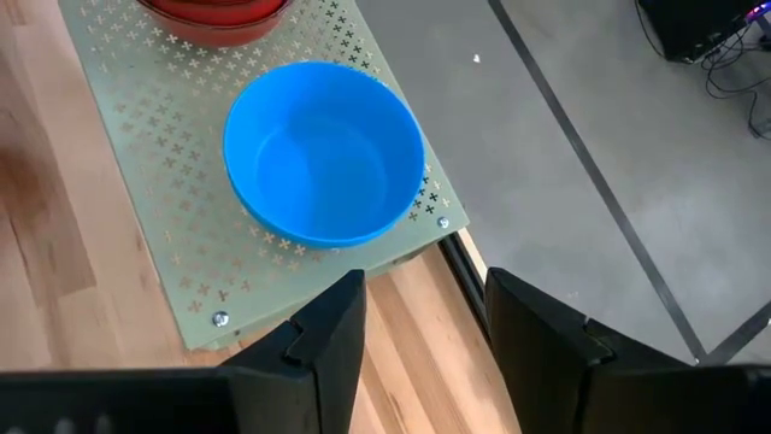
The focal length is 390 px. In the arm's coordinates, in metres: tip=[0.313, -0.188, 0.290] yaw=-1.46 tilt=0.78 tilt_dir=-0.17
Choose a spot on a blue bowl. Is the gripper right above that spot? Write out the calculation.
Blue bowl: at (322, 152)
Where the gripper would land: (319, 348)
Gap right in the picture ≈ -0.024 m
Gap up in the picture ≈ 0.120 m
Picture right, in the arm's axes = (cos(yaw), sin(yaw)) = (cos(-1.46), sin(-1.46)) = (0.111, -0.994)
Picture up, in the arm's axes = (-sin(yaw), cos(yaw)) = (0.994, 0.111)
Move = gap right * picture right + gap up * picture up = -0.024 * (0.111, -0.994) + 0.120 * (0.994, 0.111) = (0.117, 0.037) m
Target = tip + move = (0.313, -0.188) + (0.117, 0.037) = (0.430, -0.151) m
Length of the move = sqrt(0.117^2 + 0.037^2) = 0.123 m
Lined up (within 0.02 m)? 0.123 >= 0.02, so no
